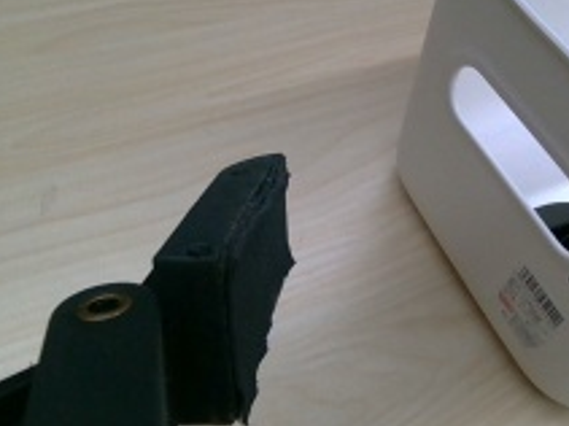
<question>Which one is deeper in the image, point <22, 217> or point <133, 316>?</question>
<answer>point <22, 217></answer>
<question>Please tell me the depth of point <111, 173> as seen from the camera. Give it in inches.</question>
<answer>12.1</answer>
<question>How much depth separates point <486, 47> from point <106, 68> (inches)?</question>
<answer>6.1</answer>
<question>Who is nearer to the camera, point <79, 57> or point <146, 192>?</question>
<answer>point <146, 192></answer>
<question>distance point <111, 173> and point <146, 192>
Give it in inches.</question>
<answer>0.8</answer>
<question>I want to know how far point <133, 316> is from point <106, 68>. Give it in inches.</question>
<answer>11.9</answer>
